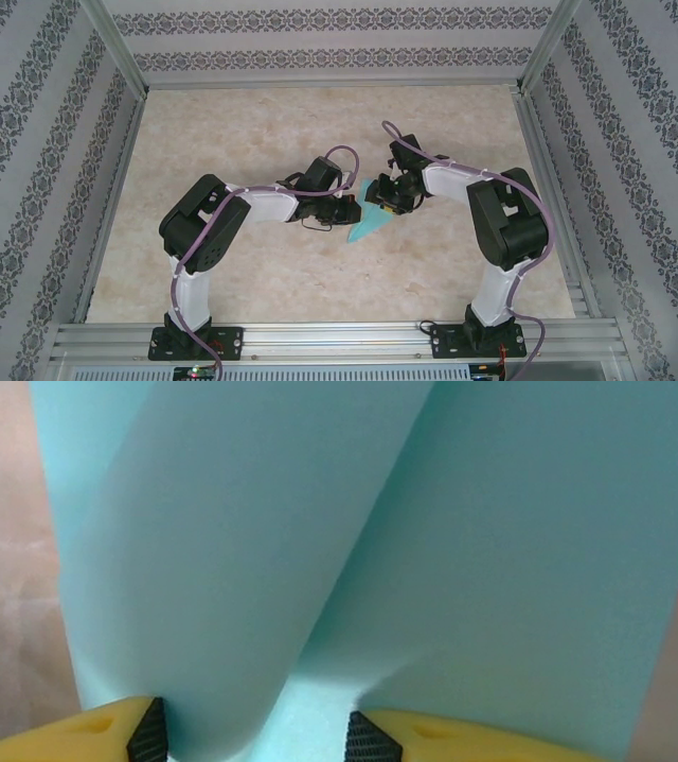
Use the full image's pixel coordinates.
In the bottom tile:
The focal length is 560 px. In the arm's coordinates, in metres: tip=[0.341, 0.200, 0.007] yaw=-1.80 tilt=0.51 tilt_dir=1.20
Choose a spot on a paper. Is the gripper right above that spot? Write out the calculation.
Paper: pixel (537, 506)
Where the gripper would land: (277, 711)
Error right in the picture ≈ 0.034 m
Error up in the picture ≈ 0.043 m
Picture right, in the arm's axes = (cos(yaw), sin(yaw)) = (cos(-1.80), sin(-1.80)) = (-0.227, -0.974)
Picture up, in the arm's axes = (-sin(yaw), cos(yaw)) = (0.974, -0.227)
Move = error right · picture right + error up · picture up = 0.034 · (-0.227, -0.974) + 0.043 · (0.974, -0.227) = (0.034, -0.043) m
Goal = tip + move = (0.341, 0.200) + (0.034, -0.043) = (0.375, 0.157) m
Length of the move = √(0.034² + (-0.043)²) = 0.055 m
Lined up (within 0.02 m)? 0.055 ≥ 0.02, so no
